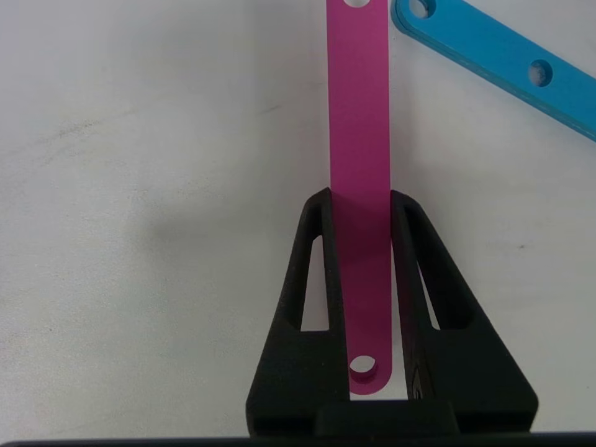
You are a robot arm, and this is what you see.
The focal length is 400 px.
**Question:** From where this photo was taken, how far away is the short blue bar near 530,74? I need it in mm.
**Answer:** 141 mm.

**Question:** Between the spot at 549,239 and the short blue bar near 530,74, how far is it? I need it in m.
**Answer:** 0.063 m.

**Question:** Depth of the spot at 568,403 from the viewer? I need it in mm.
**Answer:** 147 mm.

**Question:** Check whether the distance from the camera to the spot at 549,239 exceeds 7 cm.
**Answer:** Yep.

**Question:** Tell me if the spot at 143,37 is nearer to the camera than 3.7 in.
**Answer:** Nope.

